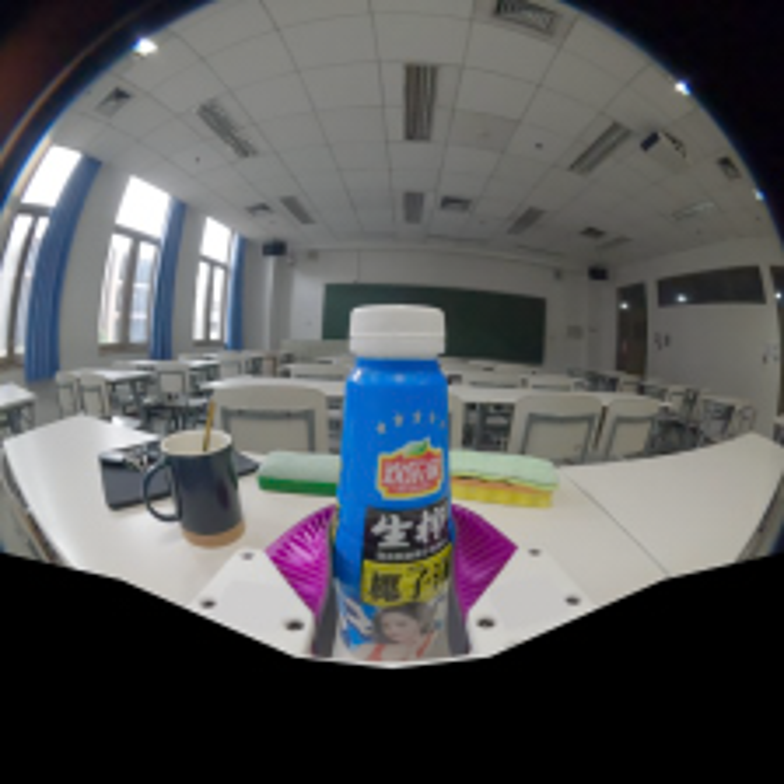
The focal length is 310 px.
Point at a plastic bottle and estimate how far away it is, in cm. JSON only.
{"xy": [393, 533], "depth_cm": 9.7}
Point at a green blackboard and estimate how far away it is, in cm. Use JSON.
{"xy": [484, 323], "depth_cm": 545.5}
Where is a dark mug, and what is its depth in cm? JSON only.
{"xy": [204, 495], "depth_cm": 22.6}
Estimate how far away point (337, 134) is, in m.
2.114
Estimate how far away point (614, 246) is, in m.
3.767
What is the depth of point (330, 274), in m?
5.701
